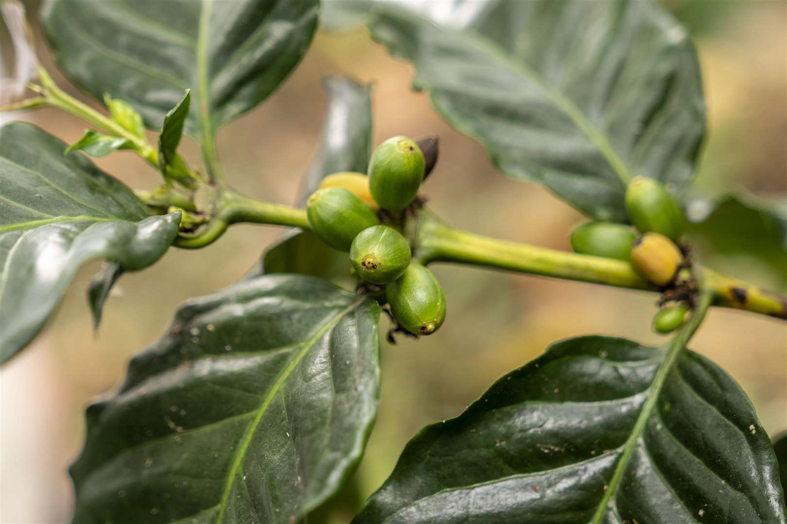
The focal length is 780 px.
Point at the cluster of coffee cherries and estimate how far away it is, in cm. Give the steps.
Position in the image: (380, 230)
Opposite edges: (372, 153), (412, 334)
Size in pixels = √((412 - 372)² + (334 - 153)²) = 185 px
Actual size ≈ 3.5 cm
Depth = focal length · actual size / size in pixels = 780 · 3.5 / 185 = 14.8 cm
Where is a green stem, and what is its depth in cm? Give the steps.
Position in the image: (521, 257)
Opposite edges: (417, 240), (653, 287)
Size in pixels = √((653 - 417)² + (287 - 240)²) = 241 px
Actual size ≈ 5.3 cm
Depth = focal length · actual size / size in pixels = 780 · 5.3 / 241 = 17.2 cm
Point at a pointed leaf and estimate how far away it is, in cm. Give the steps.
Position in the image: (98, 144)
Opposite edges: (65, 149), (132, 144)
Size in pixels = √((132 - 65)² + (149 - 144)²) = 67 px
Actual size ≈ 1.3 cm
Depth = focal length · actual size / size in pixels = 780 · 1.3 / 67 = 15.1 cm
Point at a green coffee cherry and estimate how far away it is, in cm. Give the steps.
Position in the image: (396, 173)
Opposite edges: (389, 209), (402, 137)
Size in pixels = √((402 - 389)² + (209 - 137)²) = 73 px
Actual size ≈ 1.4 cm
Depth = focal length · actual size / size in pixels = 780 · 1.4 / 73 = 15.0 cm
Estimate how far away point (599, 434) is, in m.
0.15
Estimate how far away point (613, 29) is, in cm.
21.4
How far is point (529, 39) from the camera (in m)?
0.22
